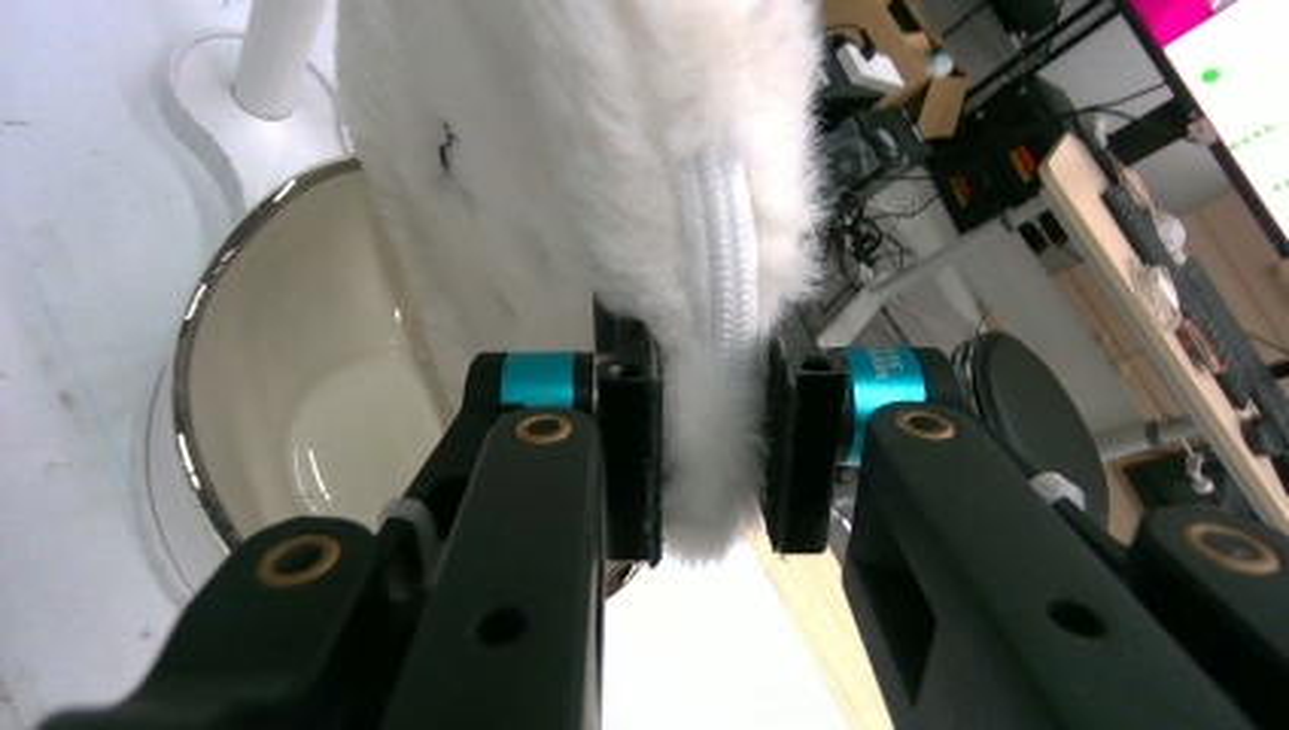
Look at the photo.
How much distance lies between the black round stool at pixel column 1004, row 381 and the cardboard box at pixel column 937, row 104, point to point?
My estimate is 167.3 cm.
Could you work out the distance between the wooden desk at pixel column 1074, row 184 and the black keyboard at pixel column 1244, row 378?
Best guess: 41.8 cm.
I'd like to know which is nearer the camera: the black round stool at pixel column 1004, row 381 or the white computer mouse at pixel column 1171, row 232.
It's the black round stool.
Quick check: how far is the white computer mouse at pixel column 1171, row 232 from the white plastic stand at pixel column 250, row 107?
They're about 148.3 cm apart.
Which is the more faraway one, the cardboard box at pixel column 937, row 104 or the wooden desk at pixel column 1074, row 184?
The cardboard box, by depth.
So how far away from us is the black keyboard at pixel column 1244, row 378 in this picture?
Its depth is about 105.1 cm.
